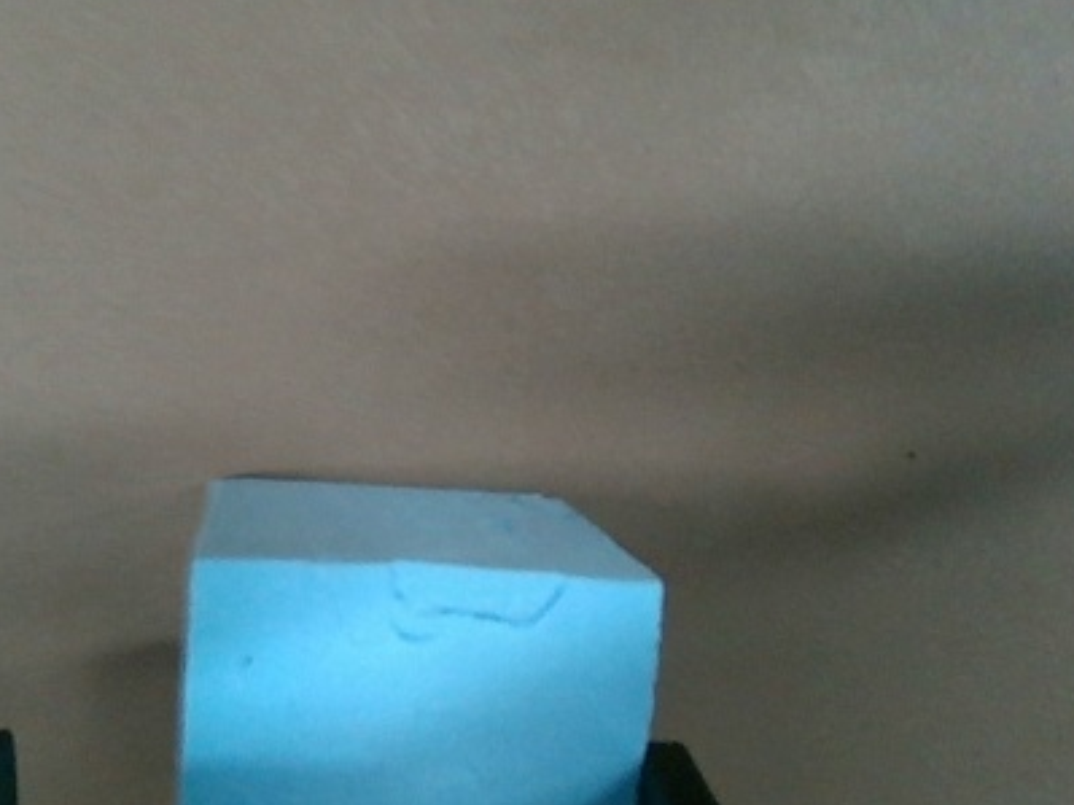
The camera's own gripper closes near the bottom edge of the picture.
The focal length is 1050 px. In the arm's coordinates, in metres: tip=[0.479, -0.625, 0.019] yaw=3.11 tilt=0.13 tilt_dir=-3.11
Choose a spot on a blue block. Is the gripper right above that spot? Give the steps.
Blue block: at (421, 666)
Spot straight below the gripper: (325, 801)
Gap right in the picture ≈ 0.011 m
Gap up in the picture ≈ 0.031 m
Picture right, in the arm's axes = (cos(yaw), sin(yaw)) = (cos(3.11), sin(3.11)) = (-1.000, 0.032)
Picture up, in the arm's axes = (-sin(yaw), cos(yaw)) = (-0.032, -1.000)
Move = gap right × picture right + gap up × picture up = 0.011 × (-1.000, 0.032) + 0.031 × (-0.032, -1.000) = (-0.012, -0.031) m
Target = tip + move = (0.479, -0.625) + (-0.012, -0.031) = (0.467, -0.656) m
Distance to move = √((-0.012)² + (-0.031)²) = 0.033 m
Lined up (within 0.02 m)? 0.033 ≥ 0.02, so no
